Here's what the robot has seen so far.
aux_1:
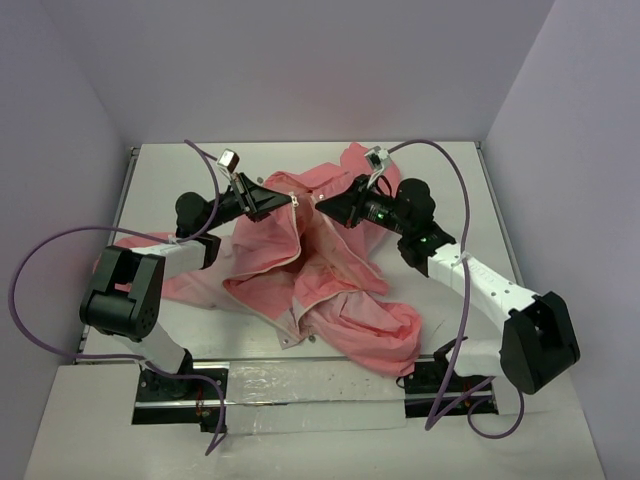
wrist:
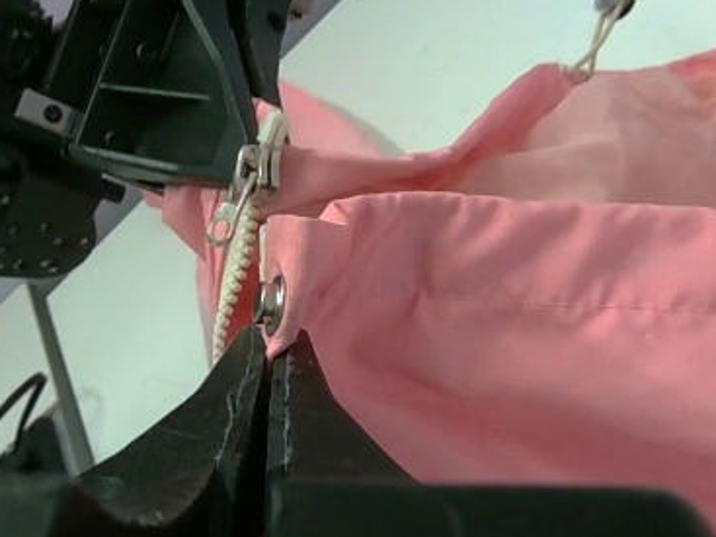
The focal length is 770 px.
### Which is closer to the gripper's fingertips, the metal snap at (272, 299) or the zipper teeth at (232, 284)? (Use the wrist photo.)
The metal snap.

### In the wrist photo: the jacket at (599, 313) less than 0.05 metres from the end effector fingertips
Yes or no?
No.

